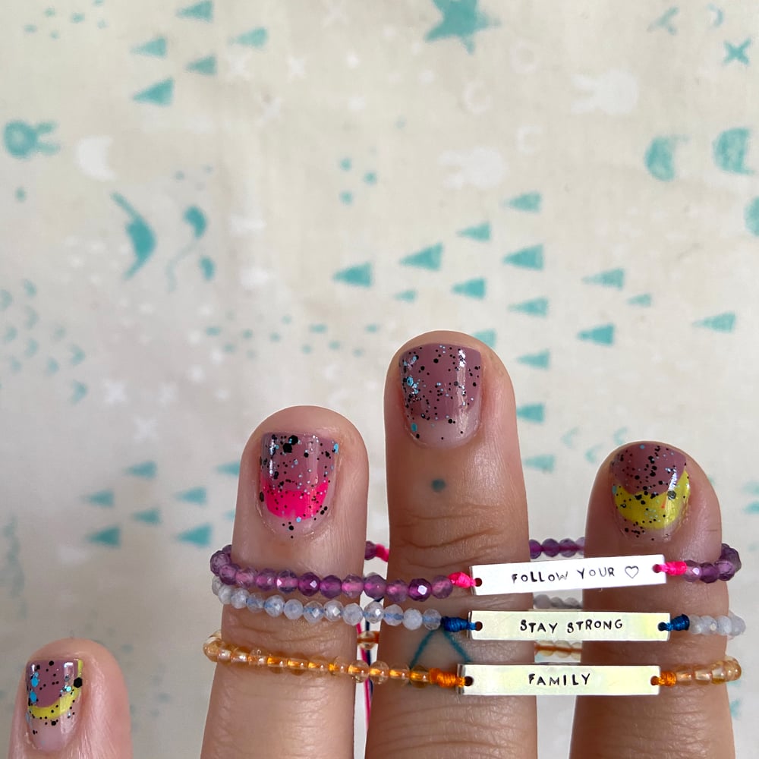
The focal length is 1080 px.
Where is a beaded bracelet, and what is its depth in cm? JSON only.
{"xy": [480, 673], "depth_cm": 13.2}
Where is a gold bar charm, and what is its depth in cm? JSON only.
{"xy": [557, 679], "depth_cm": 13.0}
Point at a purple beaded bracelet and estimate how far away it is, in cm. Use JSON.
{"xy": [419, 584], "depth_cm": 13.2}
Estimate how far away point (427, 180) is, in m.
0.158
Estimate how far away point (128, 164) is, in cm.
15.4
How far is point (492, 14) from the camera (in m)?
0.156
